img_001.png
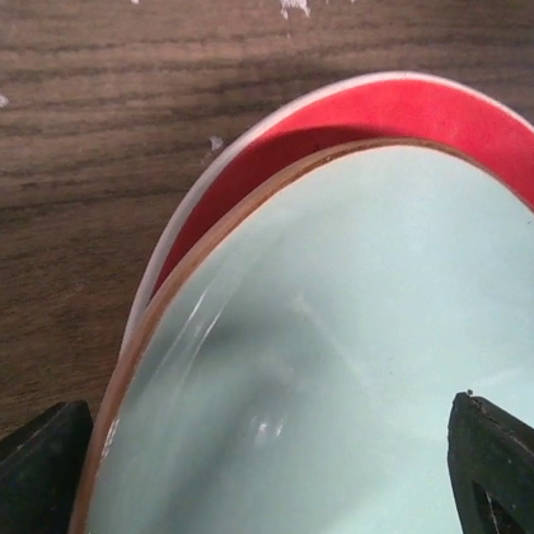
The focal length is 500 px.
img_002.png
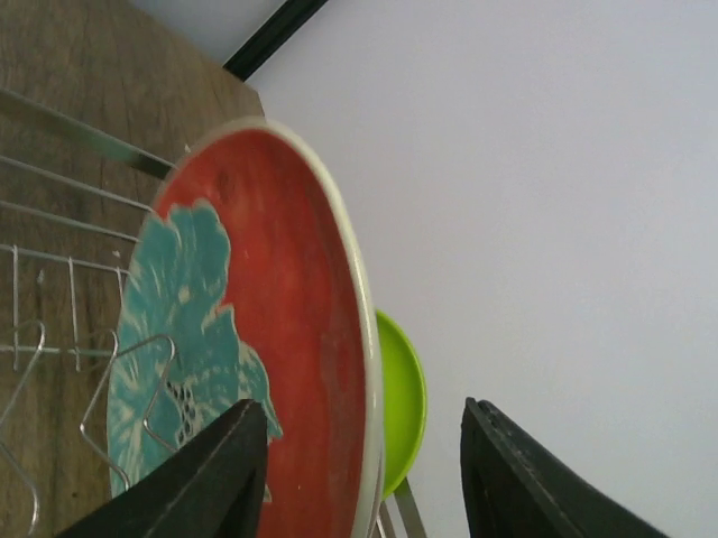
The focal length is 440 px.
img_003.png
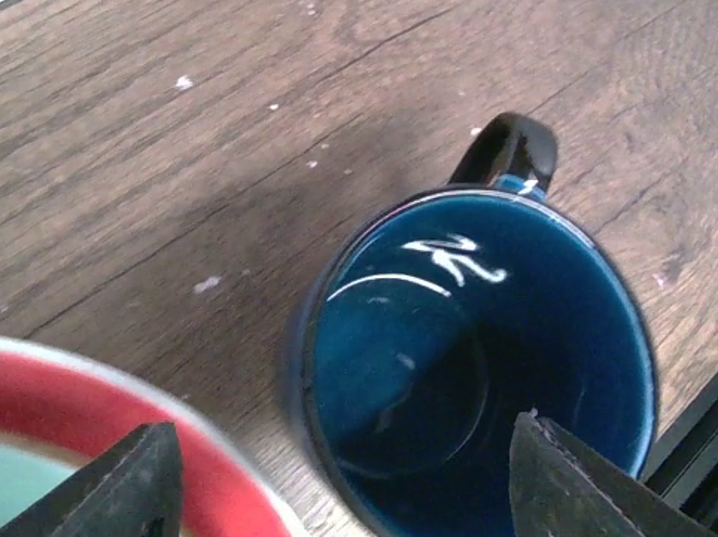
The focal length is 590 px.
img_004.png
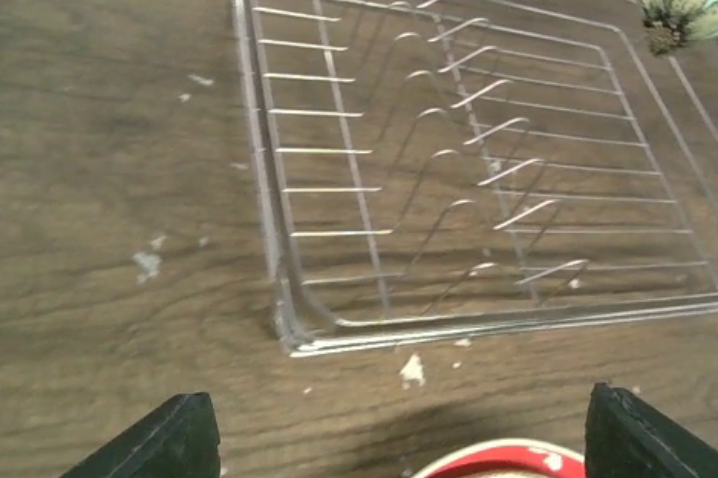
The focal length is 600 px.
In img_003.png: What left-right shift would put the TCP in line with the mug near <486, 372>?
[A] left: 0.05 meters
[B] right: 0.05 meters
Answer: B
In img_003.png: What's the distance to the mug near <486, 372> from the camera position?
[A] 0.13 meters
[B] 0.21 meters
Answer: B
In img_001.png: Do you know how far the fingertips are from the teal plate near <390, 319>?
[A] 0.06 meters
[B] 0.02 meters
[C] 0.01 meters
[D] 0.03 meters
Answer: A
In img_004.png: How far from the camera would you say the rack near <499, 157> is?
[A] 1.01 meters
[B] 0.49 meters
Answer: B
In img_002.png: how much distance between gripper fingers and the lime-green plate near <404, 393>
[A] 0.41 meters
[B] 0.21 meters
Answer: B
